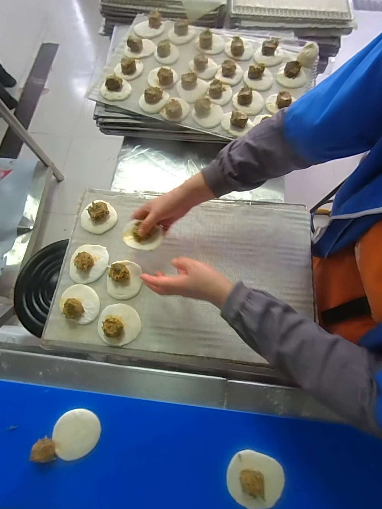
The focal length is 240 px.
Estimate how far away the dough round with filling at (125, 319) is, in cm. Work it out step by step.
Edge pixels: (97, 325), (141, 325)
True size ~ 9.6 cm
Apparent size = 141 - 97 = 44 px
Distance = focal length * true size / apparent size = 240 * 9.6 / 44 = 52.4 cm
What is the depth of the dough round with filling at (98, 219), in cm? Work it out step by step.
Edge pixels: (80, 217), (117, 217)
True size ~ 9.3 cm
Apparent size = 117 - 80 = 37 px
Distance = focal length * true size / apparent size = 240 * 9.3 / 37 = 60.3 cm
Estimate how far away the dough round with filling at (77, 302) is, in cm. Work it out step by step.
Edge pixels: (59, 304), (100, 304)
True size ~ 9.1 cm
Apparent size = 100 - 59 = 41 px
Distance = focal length * true size / apparent size = 240 * 9.1 / 41 = 53.3 cm
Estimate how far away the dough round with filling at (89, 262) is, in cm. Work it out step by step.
Edge pixels: (69, 265), (108, 264)
True size ~ 9.3 cm
Apparent size = sqrt((108 - 69)**2 + (265 - 264)**2) = 39 px
Distance = focal length * true size / apparent size = 240 * 9.3 / 39 = 57.2 cm
